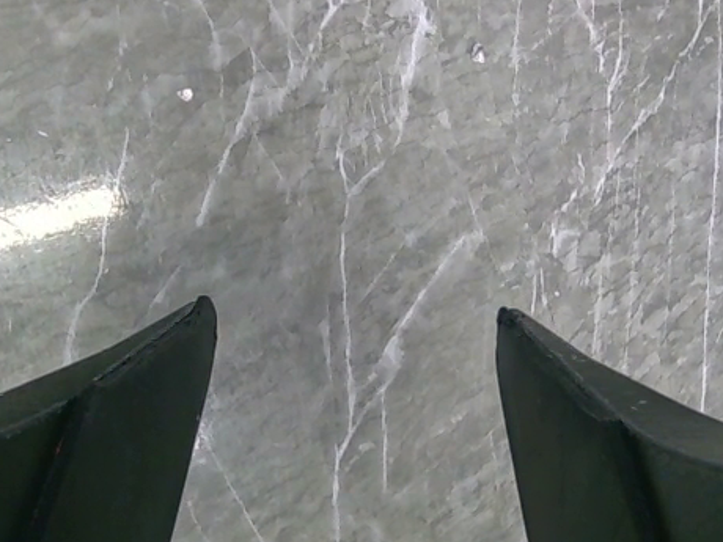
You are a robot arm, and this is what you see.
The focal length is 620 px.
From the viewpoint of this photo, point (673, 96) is 43.0 cm away.
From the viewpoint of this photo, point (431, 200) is 36.4 cm away.
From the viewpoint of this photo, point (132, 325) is 30.8 cm away.
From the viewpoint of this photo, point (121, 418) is 9.9 cm away.
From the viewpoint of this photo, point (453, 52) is 36.4 cm away.
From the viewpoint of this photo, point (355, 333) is 35.1 cm away.
